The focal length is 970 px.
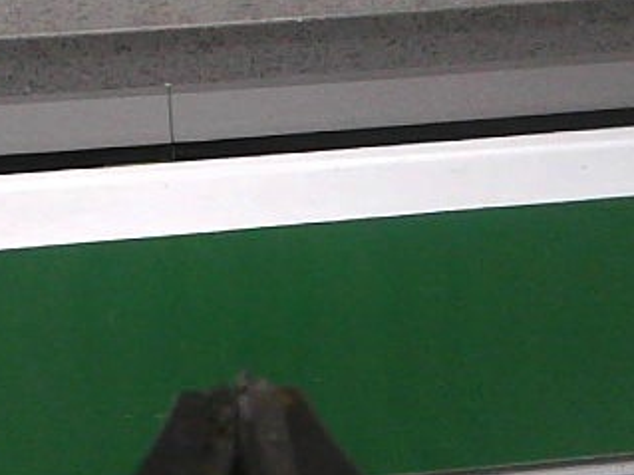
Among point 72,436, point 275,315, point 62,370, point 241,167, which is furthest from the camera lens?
point 241,167

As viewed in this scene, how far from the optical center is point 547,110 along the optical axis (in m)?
0.672

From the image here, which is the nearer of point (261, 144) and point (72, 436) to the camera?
point (72, 436)

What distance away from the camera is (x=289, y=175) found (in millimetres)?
632

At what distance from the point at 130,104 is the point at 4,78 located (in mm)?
79

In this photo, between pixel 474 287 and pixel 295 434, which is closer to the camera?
pixel 295 434

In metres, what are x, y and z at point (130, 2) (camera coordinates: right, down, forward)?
(-0.114, -0.143, 0.585)

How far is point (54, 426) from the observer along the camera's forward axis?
36.0 centimetres

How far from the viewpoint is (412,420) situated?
36.5 centimetres

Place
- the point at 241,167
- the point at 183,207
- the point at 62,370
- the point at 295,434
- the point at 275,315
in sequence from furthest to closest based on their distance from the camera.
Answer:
the point at 241,167
the point at 183,207
the point at 275,315
the point at 62,370
the point at 295,434

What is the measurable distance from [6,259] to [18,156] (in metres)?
0.195

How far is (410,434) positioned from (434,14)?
33.6 cm

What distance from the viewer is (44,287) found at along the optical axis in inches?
16.72

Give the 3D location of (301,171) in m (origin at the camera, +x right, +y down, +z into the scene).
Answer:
(-0.010, -0.043, 0.637)

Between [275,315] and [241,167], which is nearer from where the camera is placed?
[275,315]

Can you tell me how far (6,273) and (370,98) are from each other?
11.61 inches

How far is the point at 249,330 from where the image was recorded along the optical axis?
1.329 ft

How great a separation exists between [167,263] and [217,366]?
2.85 inches

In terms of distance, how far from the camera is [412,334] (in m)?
0.404

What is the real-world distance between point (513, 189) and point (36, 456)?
1.247ft

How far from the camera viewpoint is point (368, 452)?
13.92 inches

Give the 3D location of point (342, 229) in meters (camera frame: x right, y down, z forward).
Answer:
(0.012, -0.004, 0.465)

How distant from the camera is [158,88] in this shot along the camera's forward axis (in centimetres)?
61.0
